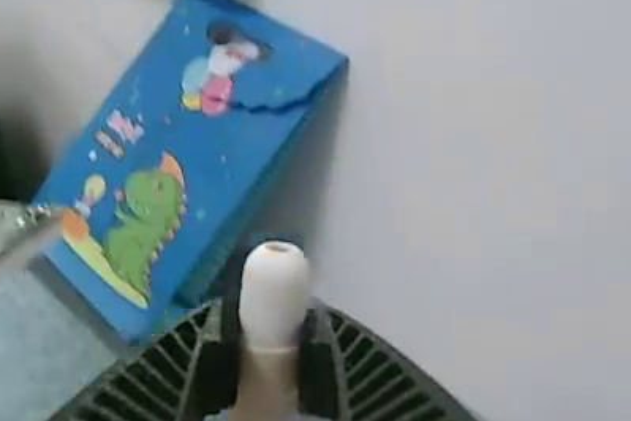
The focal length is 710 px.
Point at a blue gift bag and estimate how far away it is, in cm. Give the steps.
Pixel: (174, 162)
Edge pixels: (87, 298), (263, 15)
Apparent span = sqrt((263 - 87)^2 + (298 - 15)^2) = 333 px
Real span ≈ 27.8 cm
Depth = focal length * real span / apparent span = 710 * 27.8 / 333 = 59.3 cm
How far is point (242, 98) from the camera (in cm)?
58.9
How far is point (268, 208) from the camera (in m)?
0.637
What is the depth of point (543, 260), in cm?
46.6
